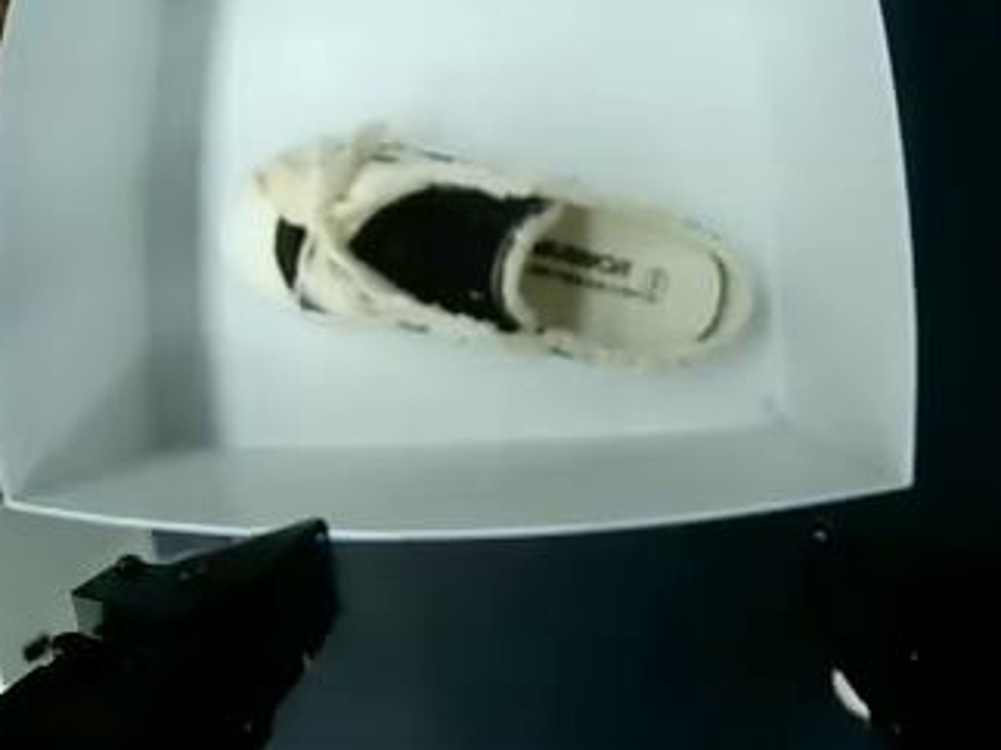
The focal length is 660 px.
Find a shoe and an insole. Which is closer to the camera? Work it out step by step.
Shoe: pixel (373, 227), depth ≈ 28.2 cm
Insole: pixel (615, 280), depth ≈ 31.8 cm
Comparison: 28.2 < 31.8
Answer: shoe
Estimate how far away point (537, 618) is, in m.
0.346
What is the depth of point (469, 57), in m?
0.341
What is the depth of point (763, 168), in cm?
34.4
